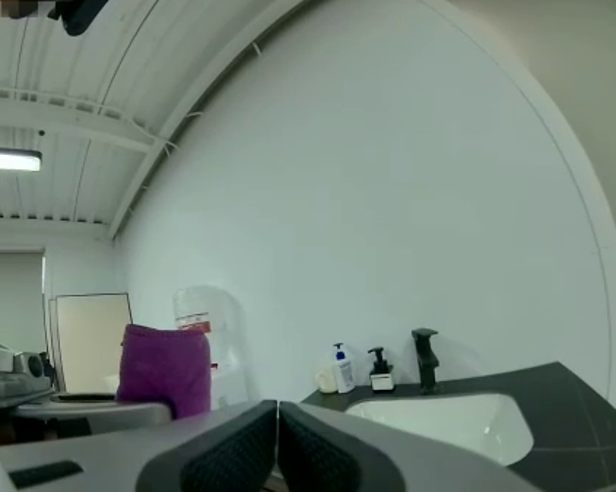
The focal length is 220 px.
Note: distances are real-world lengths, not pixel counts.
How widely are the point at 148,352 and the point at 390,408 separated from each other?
27.64 inches

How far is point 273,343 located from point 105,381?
1.844 metres

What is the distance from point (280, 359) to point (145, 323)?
72.30 inches

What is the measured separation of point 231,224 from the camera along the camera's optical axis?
1.212 metres

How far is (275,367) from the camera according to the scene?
3.043 feet

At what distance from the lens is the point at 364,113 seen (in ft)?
2.903

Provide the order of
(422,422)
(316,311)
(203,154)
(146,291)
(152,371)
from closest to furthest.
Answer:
(152,371), (422,422), (316,311), (203,154), (146,291)

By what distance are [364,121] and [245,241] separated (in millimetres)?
775

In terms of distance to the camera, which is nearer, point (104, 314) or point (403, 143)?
point (403, 143)

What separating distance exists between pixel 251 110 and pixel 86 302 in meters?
2.879

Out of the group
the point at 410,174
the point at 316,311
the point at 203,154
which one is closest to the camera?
the point at 410,174

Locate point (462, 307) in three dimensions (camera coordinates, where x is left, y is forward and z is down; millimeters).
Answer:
(-487, 616, 169)

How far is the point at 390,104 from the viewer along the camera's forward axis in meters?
0.831

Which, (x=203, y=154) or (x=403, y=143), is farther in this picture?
(x=203, y=154)

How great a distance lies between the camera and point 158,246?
1.740 meters

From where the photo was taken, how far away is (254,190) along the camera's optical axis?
45.21 inches

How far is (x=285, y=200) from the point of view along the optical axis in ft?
3.378

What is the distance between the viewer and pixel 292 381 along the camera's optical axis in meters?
0.866

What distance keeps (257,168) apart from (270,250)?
46.2 centimetres

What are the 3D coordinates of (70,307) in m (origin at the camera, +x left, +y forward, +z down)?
(2.857, 1.695, 0.596)

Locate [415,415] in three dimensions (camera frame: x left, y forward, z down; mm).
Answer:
(-334, 502, 468)

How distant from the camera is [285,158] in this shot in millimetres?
1068

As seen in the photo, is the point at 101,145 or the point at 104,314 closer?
the point at 101,145
